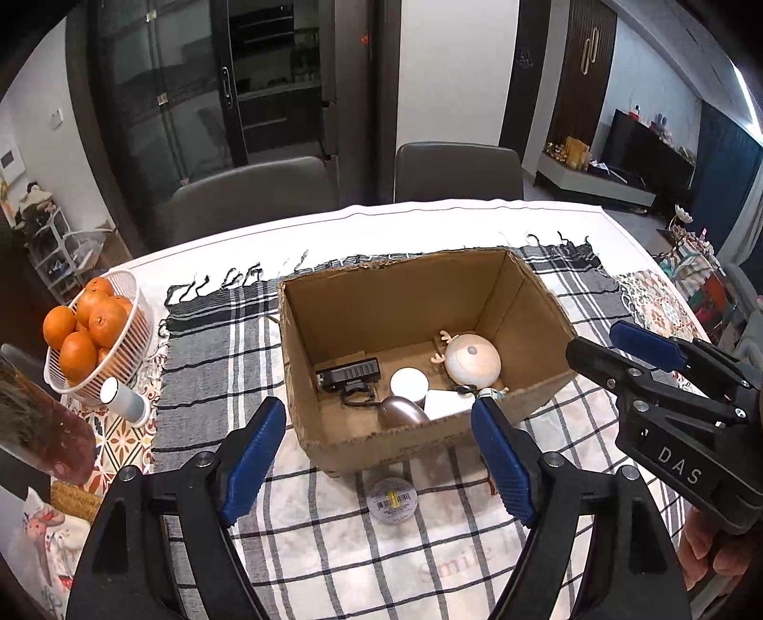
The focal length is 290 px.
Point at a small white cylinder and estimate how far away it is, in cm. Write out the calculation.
Position in the image: (409, 384)
Edge pixels: (392, 376), (427, 391)
Span in the image = sqrt((427 - 392)^2 + (391 - 376)^2) = 38 px
Actual span: about 4.0 cm
Distance = focal length * actual span / span in the image = 290 * 4.0 / 38 = 30.5 cm
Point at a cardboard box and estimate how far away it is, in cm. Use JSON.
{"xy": [387, 311], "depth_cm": 30.7}
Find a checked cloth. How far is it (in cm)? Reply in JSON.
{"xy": [311, 547], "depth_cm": 22.9}
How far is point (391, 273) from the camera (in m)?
0.267
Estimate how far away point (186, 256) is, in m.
0.505
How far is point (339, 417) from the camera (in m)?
0.312
